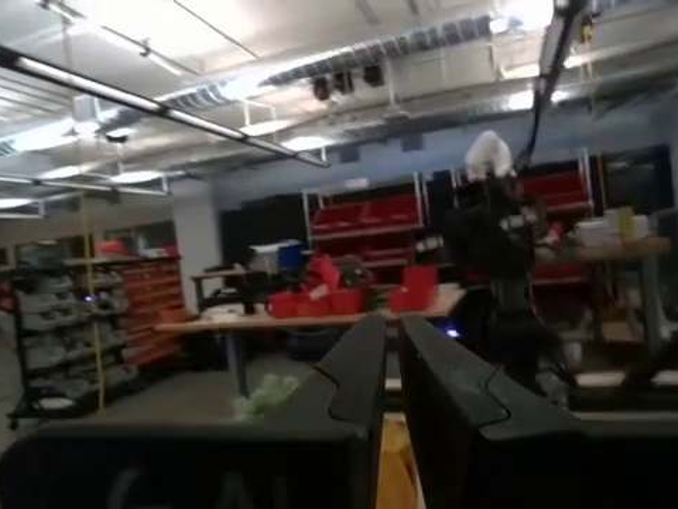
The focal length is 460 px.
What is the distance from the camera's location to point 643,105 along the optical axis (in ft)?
13.015

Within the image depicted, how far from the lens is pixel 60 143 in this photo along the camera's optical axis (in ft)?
16.169

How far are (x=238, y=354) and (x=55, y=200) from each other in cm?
367.0

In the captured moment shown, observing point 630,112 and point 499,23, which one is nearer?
point 499,23

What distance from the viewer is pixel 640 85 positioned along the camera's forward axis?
12.658 ft

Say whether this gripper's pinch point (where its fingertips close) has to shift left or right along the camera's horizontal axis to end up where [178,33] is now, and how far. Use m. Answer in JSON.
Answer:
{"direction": "left", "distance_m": 1.260}

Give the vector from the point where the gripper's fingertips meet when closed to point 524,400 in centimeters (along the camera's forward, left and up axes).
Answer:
(-4.4, -1.2, -0.1)

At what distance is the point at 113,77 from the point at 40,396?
276.8 centimetres

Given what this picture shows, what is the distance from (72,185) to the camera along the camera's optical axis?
5.554 metres

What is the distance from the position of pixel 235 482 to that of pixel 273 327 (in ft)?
8.662

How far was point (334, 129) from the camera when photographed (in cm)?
508.2

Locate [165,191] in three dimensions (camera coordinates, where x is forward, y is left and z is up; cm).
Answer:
(566.1, 210.5, 76.5)

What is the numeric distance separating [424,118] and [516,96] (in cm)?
93.8

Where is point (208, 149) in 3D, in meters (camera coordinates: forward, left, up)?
(5.387, 1.514, 1.222)

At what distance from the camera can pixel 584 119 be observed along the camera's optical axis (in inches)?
162.38

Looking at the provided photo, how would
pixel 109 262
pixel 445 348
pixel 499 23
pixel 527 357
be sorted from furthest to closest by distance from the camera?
pixel 109 262, pixel 499 23, pixel 527 357, pixel 445 348

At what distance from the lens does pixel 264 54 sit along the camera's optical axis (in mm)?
3991

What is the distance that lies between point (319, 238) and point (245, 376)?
1.310 m

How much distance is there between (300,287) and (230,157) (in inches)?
122.36

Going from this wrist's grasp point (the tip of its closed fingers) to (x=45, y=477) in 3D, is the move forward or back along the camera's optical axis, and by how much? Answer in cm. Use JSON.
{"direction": "back", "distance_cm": 7.4}

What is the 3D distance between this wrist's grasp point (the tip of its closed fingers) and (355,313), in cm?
237.8

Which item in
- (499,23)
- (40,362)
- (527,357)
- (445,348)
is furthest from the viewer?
(40,362)

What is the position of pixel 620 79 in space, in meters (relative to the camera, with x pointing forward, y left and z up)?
(3.784, -2.402, 1.488)

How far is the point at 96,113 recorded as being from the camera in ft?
14.728

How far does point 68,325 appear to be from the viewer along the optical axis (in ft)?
13.133

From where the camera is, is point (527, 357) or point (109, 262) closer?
point (527, 357)

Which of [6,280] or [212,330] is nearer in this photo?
[212,330]
